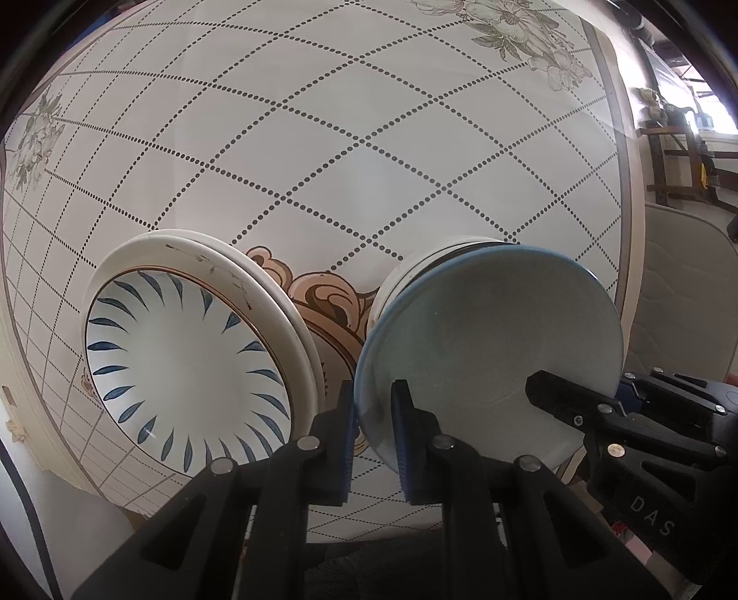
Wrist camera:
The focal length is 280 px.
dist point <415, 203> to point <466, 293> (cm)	9
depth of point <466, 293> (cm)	12
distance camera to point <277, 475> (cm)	6
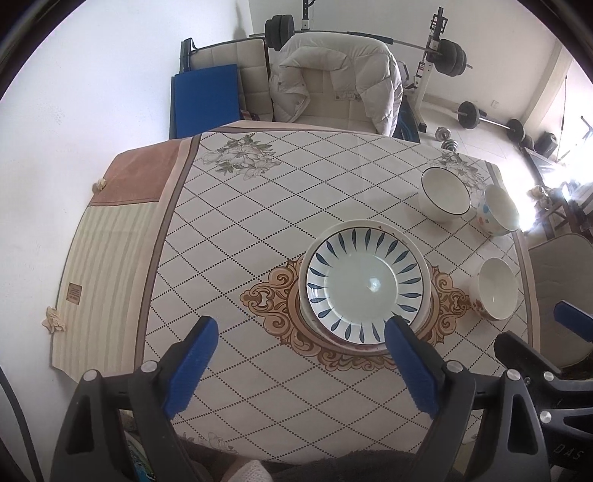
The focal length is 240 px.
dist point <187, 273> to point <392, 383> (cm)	40
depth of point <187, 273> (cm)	39
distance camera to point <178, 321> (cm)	35
